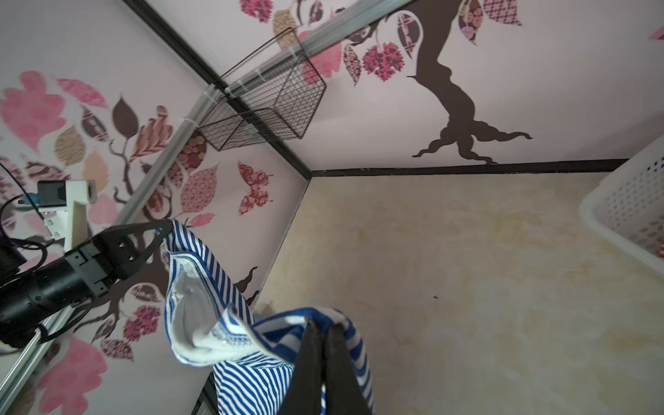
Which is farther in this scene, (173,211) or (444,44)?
(173,211)

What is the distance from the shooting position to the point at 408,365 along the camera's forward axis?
0.455 meters

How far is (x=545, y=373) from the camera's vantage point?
1.152 feet

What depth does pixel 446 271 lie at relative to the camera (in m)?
0.497

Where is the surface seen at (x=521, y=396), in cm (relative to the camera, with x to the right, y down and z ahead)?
(30.3, 28.3, 35.4)

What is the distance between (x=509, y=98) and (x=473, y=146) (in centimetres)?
13.0

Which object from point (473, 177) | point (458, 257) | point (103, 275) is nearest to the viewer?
point (103, 275)

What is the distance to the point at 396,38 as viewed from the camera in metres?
0.438

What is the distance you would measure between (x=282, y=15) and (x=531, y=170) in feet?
2.020

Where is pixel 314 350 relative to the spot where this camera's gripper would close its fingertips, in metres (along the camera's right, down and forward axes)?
(-0.002, -0.005, -0.020)

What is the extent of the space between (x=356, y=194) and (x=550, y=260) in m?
0.474

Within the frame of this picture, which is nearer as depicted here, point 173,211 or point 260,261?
point 173,211

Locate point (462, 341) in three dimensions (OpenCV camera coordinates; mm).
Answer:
(257, 247, 425)

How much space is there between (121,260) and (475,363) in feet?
1.900

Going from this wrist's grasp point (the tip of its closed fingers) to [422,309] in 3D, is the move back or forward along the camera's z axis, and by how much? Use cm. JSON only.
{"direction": "forward", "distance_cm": 39.4}

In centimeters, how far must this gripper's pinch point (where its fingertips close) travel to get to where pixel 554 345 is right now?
47.6

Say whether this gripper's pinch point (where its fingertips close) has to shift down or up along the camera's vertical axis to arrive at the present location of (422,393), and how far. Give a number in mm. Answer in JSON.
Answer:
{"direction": "down", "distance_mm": 282}

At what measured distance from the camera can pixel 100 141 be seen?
538 mm

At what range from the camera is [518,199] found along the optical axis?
485 mm

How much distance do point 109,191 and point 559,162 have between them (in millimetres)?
1012

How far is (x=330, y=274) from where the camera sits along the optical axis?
66.6cm

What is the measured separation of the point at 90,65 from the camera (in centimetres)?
51.9

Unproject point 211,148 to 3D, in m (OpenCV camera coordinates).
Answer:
(-0.344, -0.142, 0.721)

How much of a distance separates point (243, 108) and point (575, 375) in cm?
91.5

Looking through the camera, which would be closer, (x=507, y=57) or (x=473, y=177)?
(x=507, y=57)

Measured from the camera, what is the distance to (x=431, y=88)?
0.495 meters

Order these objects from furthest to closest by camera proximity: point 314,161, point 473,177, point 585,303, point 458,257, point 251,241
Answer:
1. point 314,161
2. point 251,241
3. point 473,177
4. point 458,257
5. point 585,303
